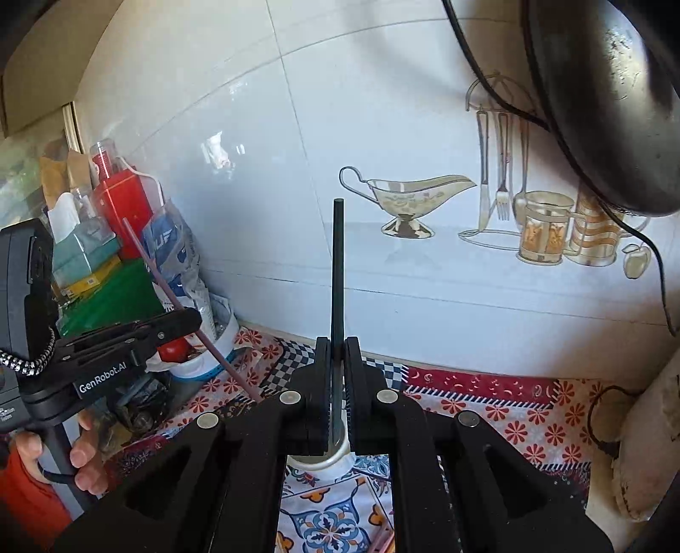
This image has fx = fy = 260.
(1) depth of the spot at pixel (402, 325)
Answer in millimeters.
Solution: 342 mm
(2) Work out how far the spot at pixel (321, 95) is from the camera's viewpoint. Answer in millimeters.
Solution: 205 mm
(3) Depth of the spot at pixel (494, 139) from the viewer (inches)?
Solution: 6.5 in
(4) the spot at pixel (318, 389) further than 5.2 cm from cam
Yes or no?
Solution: yes
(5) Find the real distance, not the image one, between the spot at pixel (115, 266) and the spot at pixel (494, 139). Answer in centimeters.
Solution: 70.2 cm
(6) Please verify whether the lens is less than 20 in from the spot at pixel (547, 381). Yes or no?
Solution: yes
